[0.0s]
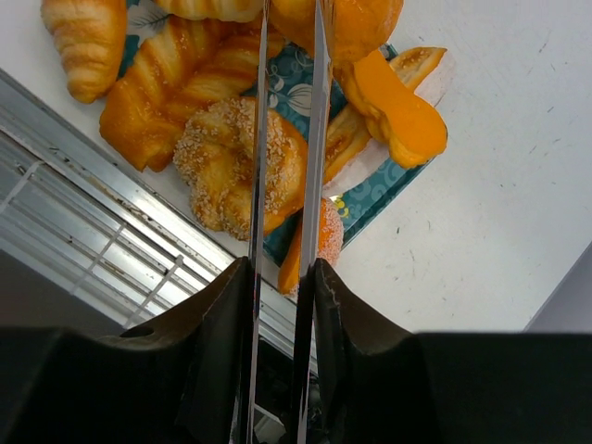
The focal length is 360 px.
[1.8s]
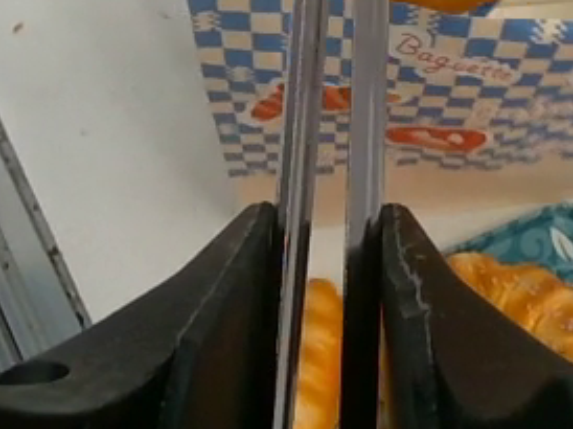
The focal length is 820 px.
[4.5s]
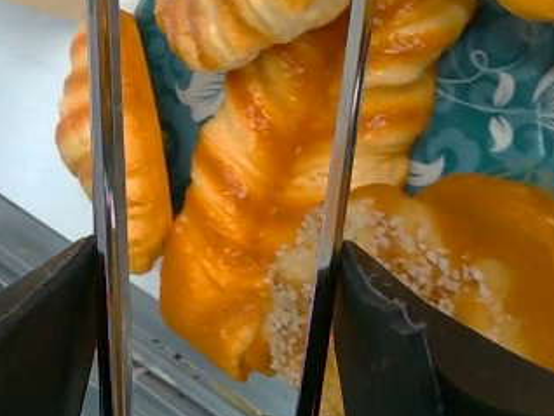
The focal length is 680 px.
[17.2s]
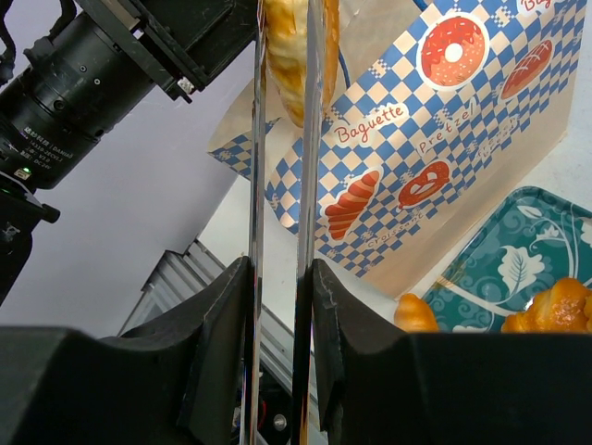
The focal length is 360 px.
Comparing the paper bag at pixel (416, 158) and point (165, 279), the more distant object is point (165, 279).
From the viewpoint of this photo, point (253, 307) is 136 millimeters away.
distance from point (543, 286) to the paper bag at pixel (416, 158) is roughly 229 millimeters
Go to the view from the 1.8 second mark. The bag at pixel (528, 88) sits 346 millimeters from the camera.
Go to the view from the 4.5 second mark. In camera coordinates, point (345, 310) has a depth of 131 millimeters.
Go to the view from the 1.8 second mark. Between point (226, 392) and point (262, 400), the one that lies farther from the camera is point (262, 400).
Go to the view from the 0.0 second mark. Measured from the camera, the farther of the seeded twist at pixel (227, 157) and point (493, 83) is point (493, 83).
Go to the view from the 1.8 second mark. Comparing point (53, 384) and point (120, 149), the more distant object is point (120, 149).
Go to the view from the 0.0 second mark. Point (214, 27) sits 339 millimeters from the camera.
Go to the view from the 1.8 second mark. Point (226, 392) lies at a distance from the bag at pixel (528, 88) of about 277 millimeters.
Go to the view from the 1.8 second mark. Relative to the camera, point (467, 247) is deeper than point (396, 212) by 402 millimeters.
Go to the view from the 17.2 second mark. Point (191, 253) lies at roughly 707 millimeters from the camera.
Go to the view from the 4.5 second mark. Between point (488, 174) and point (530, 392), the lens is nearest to point (530, 392).
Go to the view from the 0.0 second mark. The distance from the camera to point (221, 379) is 83 millimeters.
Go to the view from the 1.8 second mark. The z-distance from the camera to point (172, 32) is 598 millimeters.
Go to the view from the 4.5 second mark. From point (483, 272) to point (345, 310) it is 87 millimeters.
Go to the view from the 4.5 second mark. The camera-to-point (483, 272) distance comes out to 204 millimeters.
